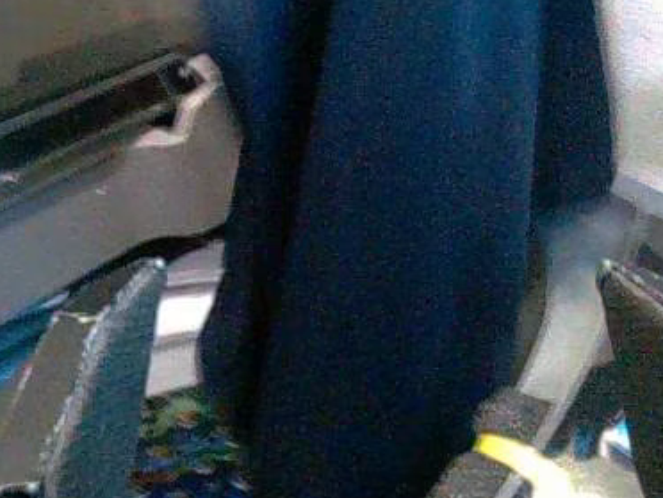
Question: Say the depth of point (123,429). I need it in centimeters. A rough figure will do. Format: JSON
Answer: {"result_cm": 9}

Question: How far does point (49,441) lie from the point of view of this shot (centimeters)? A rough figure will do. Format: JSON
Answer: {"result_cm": 7}

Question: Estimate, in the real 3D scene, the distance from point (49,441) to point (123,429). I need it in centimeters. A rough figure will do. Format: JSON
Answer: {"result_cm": 2}

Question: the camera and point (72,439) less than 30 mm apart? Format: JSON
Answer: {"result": false}

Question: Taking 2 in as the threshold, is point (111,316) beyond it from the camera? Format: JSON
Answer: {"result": true}

